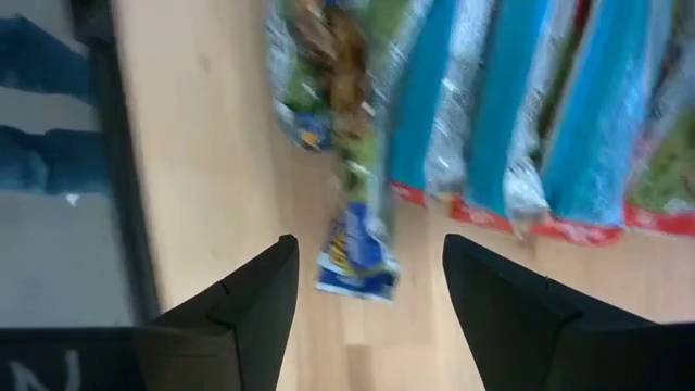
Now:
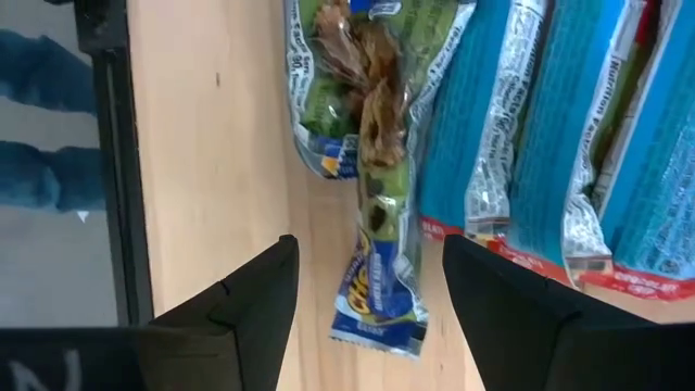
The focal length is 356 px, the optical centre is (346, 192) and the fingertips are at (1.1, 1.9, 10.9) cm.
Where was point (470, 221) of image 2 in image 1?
[430, 182]
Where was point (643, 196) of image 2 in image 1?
[576, 157]
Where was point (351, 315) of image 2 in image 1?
[333, 269]
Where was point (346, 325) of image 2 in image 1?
[330, 278]
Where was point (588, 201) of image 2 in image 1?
[531, 162]
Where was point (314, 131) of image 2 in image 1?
[294, 109]
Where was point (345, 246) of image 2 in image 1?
[325, 209]
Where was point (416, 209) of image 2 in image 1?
[386, 174]
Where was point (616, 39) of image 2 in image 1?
[550, 21]
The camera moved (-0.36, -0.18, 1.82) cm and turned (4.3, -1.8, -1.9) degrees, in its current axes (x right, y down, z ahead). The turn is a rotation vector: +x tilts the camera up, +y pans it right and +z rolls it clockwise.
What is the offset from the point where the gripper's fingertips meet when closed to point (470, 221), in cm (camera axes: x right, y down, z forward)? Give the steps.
Match in image 1: (430, 182)
Lens distortion: small
With the camera's turn undone = (430, 182) rotated by (-4.3, 1.8, 1.9) degrees = (442, 212)
Shift in x = 442 − 470 = -28 px
Pixels from centre = 442 − 346 = 96 px
Depth = (focal length × move right − pixels from centre × move ahead) / shift = (356 × (-0.36) − 96 × 1.82) / (-28) = (-128.16 − 174.72) / (-28) = -302.88 / (-28) = 10.8 cm
Right of the camera = (x − centre x) × depth / focal length = (470 − 346) × 10.8 / 356 = 3.8 cm
Down from the camera = (y − centre y) × depth / focal length = (221 − 192) × 10.8 / 356 = 0.9 cm
From the fingertips = (right, down, depth) − fingertips = (3.8, 0.9, 10.8) − (1.1, 1.9, 10.9) = (2.7, -1.0, -0.1) cm
Between the fingers? maybe
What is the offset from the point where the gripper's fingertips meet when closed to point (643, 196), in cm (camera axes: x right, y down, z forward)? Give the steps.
Match in image 1: (576, 157)
Lens distortion: small
With the camera's turn undone = (576, 157) rotated by (-4.3, 1.8, 1.9) degrees = (592, 191)
Shift in x = 592 − 643 = -51 px
Pixels from centre = 592 − 346 = 246 px
Depth = (focal length × move right − pixels from centre × move ahead) / shift = (356 × (-0.36) − 246 × 1.82) / (-51) = (-128.16 − 447.72) / (-51) = -575.88 / (-51) = 11.3 cm
Right of the camera ≈ 9.6 cm
Down from the camera ≈ 0.1 cm
From the fingertips = (right, down, depth) − fingertips = (9.6, 0.1, 11.3) − (1.1, 1.9, 10.9) = (8.5, -1.8, 0.4) cm
Between the fingers? no
